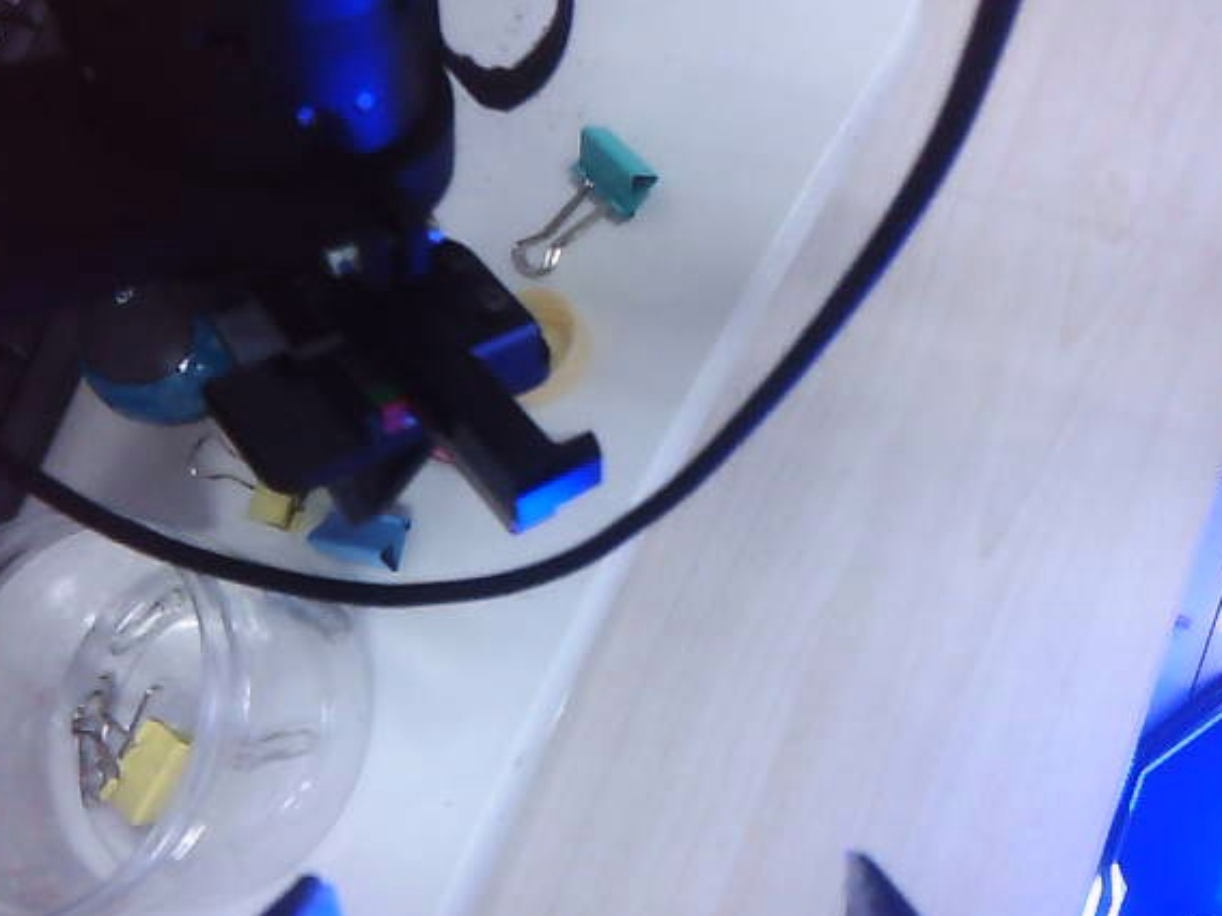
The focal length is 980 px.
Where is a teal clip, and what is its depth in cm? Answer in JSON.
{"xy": [613, 173], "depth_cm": 29.8}
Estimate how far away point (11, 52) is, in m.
0.349
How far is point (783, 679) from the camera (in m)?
0.315
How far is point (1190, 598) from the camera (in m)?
1.007
